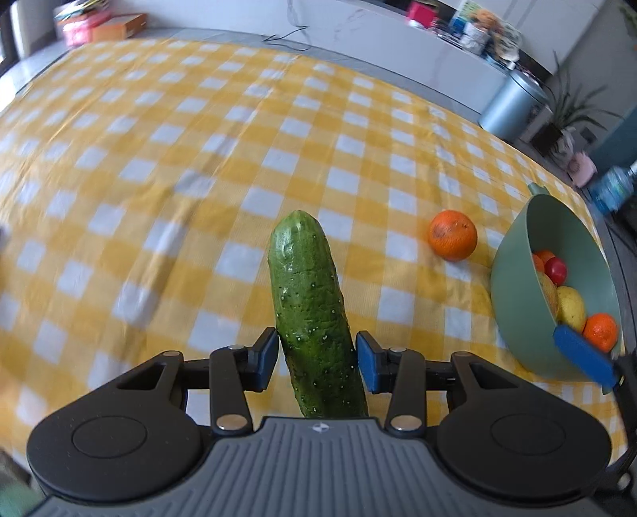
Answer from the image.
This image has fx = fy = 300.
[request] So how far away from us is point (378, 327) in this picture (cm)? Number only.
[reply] 21.4
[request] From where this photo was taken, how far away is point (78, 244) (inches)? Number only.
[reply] 7.1
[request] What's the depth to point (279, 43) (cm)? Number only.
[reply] 119.2
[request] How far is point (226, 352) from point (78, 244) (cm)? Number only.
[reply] 18.7
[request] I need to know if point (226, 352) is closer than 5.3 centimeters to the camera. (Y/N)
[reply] N
